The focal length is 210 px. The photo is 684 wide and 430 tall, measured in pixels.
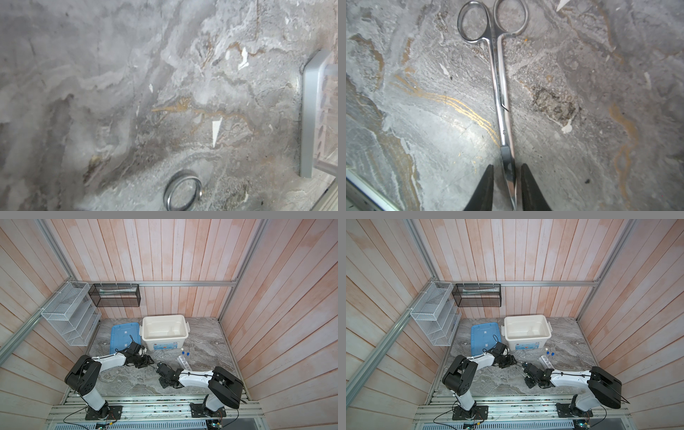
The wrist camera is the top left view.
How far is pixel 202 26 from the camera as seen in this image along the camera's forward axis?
111mm

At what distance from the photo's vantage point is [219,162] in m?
0.150

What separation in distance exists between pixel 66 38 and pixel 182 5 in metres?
0.055

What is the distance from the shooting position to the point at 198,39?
4.40 inches

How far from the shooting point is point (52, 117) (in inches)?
2.92

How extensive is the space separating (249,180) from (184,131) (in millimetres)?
107

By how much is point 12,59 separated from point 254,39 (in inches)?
5.43

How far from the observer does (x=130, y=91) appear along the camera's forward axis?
92 millimetres

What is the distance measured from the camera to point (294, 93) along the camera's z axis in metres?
0.209

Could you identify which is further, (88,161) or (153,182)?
(153,182)

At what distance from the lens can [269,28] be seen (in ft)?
0.505

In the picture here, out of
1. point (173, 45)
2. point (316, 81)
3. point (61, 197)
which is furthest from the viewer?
point (316, 81)

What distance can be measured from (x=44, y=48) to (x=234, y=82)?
11.2 centimetres

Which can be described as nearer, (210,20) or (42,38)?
(42,38)

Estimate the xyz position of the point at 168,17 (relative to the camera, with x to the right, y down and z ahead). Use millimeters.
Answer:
(0, -38, 97)

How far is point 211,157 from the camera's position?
0.469 feet

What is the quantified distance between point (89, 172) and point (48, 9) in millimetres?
60

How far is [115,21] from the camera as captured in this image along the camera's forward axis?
82 mm

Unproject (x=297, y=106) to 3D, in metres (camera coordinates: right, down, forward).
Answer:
(0.137, 0.002, 0.223)

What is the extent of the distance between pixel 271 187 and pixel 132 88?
0.208 meters

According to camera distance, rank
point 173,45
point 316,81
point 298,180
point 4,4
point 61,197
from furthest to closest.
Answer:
1. point 298,180
2. point 316,81
3. point 173,45
4. point 61,197
5. point 4,4

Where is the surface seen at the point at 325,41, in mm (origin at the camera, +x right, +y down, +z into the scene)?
(170, -65, 232)

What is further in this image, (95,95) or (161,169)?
(161,169)
